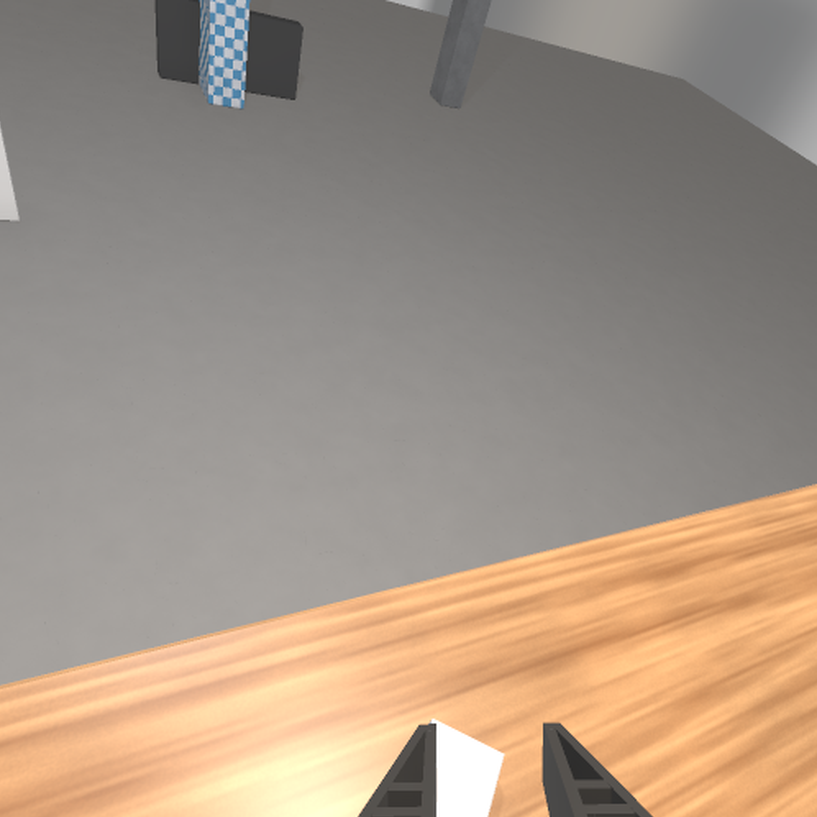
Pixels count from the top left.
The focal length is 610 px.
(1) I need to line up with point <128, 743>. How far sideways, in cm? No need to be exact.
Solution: 9cm to the left.
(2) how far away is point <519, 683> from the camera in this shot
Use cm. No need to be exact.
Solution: 19cm.
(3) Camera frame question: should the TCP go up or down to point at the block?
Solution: Down.
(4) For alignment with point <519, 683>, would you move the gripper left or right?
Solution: Right.
